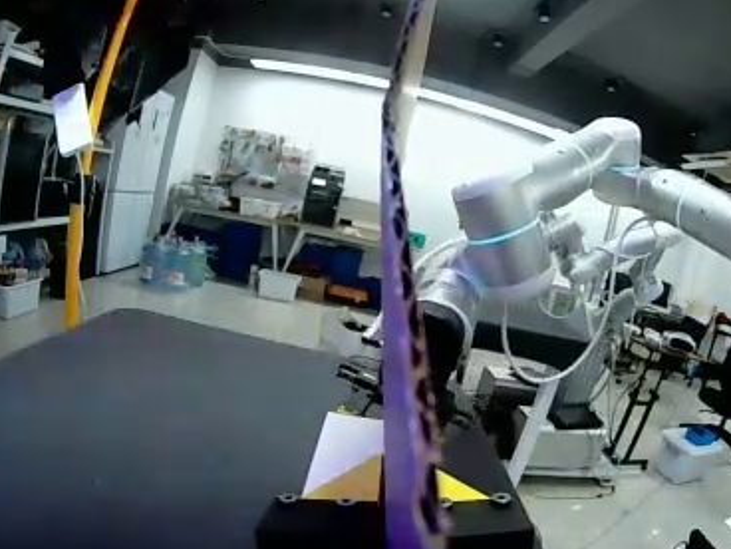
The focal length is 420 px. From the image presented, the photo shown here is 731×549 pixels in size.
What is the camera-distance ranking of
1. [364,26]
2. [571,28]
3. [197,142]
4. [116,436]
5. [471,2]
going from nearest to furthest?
[116,436] < [571,28] < [471,2] < [364,26] < [197,142]

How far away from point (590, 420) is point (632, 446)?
1.740ft

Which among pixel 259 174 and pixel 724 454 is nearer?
pixel 724 454

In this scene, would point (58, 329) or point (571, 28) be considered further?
point (571, 28)

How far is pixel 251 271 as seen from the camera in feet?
14.340

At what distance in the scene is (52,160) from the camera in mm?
2795

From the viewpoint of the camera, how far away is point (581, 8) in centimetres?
239.9

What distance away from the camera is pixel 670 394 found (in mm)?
3605

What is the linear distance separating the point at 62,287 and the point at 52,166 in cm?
106.5

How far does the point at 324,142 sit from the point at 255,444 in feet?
15.731

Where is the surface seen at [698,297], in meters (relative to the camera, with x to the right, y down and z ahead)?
(4.807, 0.238, 4.692)

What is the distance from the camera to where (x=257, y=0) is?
4.175m

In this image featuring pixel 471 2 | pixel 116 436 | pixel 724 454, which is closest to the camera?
pixel 116 436

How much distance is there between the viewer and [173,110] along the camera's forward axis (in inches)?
165.11

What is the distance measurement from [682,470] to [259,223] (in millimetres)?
4300

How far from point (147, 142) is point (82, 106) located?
3.485 meters

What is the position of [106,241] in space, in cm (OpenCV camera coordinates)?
(-247.2, -35.2, 344.9)

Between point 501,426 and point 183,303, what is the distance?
2.711 meters

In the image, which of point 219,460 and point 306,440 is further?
point 306,440

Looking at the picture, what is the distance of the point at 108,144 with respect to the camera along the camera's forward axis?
3297 mm

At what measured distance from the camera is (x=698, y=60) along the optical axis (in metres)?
2.615

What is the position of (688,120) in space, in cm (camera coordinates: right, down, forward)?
(400.0, -206.4, 388.6)

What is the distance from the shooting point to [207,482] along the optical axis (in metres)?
0.331
